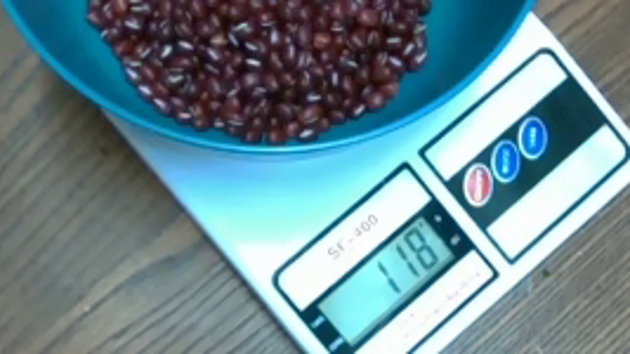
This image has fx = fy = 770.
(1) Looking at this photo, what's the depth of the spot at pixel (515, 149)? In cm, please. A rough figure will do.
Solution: Approx. 30 centimeters.
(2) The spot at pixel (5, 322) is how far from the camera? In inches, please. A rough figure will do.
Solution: Approx. 11 inches.
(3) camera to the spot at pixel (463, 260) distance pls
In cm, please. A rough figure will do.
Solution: Approx. 29 centimeters.
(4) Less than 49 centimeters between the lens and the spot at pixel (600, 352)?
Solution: Yes.
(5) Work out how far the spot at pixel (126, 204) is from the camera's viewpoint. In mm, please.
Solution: Approx. 302 millimeters.
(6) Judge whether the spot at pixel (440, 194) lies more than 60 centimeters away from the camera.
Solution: No.
